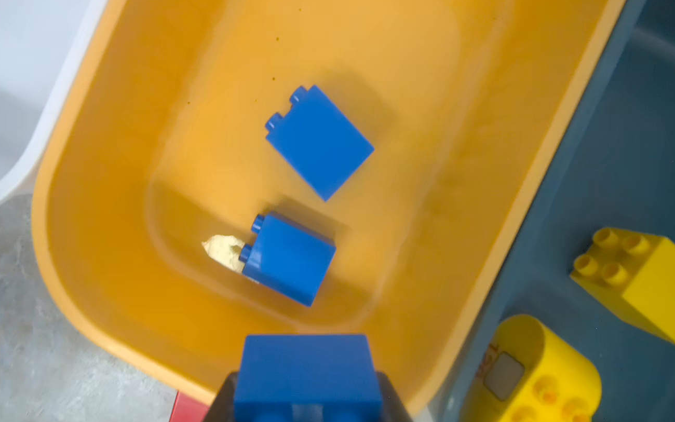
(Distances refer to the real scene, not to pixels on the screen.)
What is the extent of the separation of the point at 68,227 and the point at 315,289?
0.356ft

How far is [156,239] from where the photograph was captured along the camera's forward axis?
0.178 metres

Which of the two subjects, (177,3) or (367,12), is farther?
(367,12)

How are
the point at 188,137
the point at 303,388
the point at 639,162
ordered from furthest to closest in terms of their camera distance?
the point at 639,162 > the point at 188,137 > the point at 303,388

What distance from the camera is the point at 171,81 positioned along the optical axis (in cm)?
16.1

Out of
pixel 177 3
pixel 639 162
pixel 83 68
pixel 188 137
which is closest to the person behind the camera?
pixel 83 68

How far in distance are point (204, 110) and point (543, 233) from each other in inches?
7.58

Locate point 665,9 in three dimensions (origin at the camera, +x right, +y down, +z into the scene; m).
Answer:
(0.155, -0.090, 0.177)

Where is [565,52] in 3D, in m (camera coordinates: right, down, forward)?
(0.085, -0.057, 0.138)

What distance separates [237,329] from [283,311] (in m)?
0.030

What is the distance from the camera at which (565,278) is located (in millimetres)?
204

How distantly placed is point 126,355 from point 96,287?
3.0 centimetres

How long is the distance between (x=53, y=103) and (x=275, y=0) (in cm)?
11.5

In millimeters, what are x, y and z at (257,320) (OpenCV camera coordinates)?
(-43, 53, 181)

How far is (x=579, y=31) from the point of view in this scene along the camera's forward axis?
5.30 inches

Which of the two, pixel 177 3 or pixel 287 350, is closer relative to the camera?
pixel 287 350

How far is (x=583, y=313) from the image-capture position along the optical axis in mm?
206

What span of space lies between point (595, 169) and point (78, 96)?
0.245 meters

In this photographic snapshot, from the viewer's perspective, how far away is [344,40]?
0.182m

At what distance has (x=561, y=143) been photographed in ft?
0.428

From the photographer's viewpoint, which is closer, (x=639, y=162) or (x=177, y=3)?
(x=177, y=3)

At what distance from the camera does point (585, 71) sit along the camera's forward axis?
0.423 ft

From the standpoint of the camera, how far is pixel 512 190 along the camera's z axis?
0.442 feet
